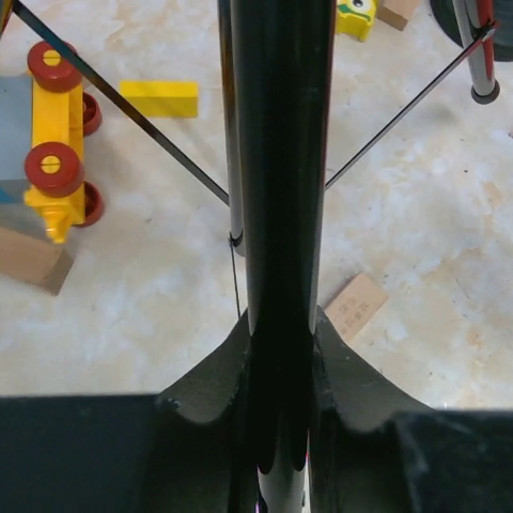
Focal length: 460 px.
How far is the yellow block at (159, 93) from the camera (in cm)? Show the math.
True span ~ 2.3 cm
Opposite edges: (159, 81), (159, 115)
Span in pixels = 115 - 81 = 34 px
Distance from the camera = focal length * true span / span in pixels = 460 * 2.3 / 34 = 31.1 cm
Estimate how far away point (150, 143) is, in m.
0.312
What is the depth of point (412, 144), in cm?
34.7
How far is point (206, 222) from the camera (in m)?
0.301
